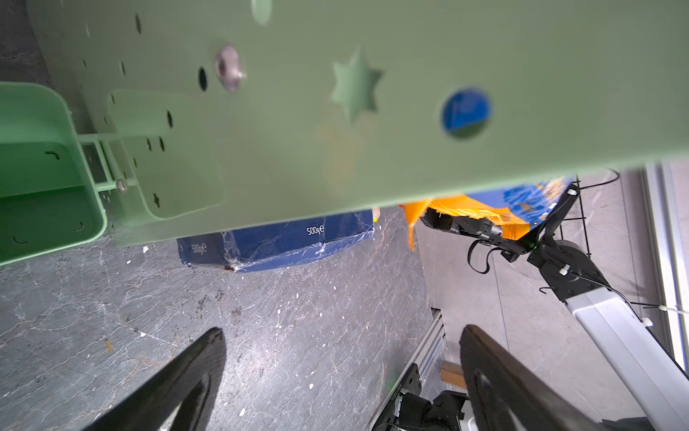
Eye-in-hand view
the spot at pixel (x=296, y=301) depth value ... 0.38 metres
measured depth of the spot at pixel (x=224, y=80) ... 0.06 metres
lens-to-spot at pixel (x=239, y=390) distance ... 0.30 metres
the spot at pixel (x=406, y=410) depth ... 0.51 metres
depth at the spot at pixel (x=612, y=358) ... 0.32 metres
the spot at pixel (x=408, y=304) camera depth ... 0.64 metres
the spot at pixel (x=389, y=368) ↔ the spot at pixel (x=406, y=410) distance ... 0.08 metres
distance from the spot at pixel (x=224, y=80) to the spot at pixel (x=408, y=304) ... 0.67 metres
